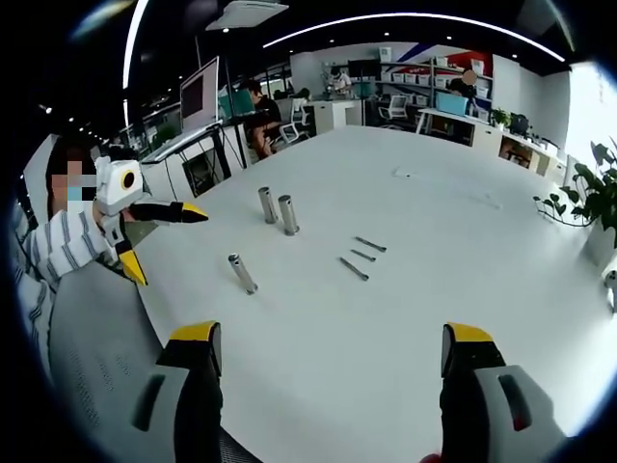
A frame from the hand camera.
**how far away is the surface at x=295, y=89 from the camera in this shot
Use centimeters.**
Somewhere near 478.4 cm.

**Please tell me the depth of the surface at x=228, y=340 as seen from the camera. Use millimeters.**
196 mm, roughly.

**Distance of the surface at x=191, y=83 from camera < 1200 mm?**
Yes

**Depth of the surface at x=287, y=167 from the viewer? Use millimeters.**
The depth is 571 mm.

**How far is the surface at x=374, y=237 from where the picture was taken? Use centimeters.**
Estimated at 30.9 cm.

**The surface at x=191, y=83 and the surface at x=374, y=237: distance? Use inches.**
approx 34.5 in

